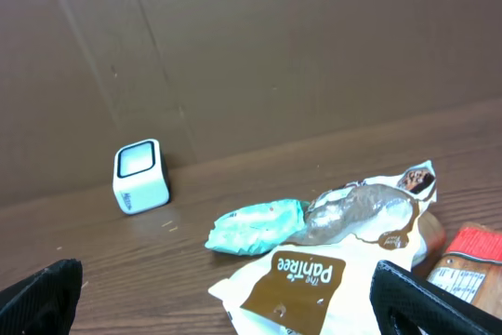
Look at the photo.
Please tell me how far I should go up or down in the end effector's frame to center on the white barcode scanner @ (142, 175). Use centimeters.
The gripper should go 15.9cm down.

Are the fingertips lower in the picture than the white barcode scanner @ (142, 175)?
Yes.

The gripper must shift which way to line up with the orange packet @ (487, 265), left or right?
Right for the orange packet @ (487, 265).

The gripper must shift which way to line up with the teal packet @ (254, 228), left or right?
Right for the teal packet @ (254, 228).

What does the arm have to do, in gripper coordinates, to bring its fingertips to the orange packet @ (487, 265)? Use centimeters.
Move 20.5cm right, 9.6cm down and 11.0cm forward.

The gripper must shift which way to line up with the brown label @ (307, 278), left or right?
Right for the brown label @ (307, 278).

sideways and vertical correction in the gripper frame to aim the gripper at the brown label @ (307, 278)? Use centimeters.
Go 6.5cm right and 10.8cm down.

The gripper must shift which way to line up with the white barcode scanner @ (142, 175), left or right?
Left for the white barcode scanner @ (142, 175).

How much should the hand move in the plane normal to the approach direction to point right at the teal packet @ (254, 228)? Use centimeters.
It's 3.5cm right and 15.0cm down.

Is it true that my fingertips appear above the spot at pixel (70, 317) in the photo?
Yes.

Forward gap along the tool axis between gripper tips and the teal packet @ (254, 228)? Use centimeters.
Roughly 23.2cm.

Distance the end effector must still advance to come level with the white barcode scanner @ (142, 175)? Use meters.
0.395m or so.

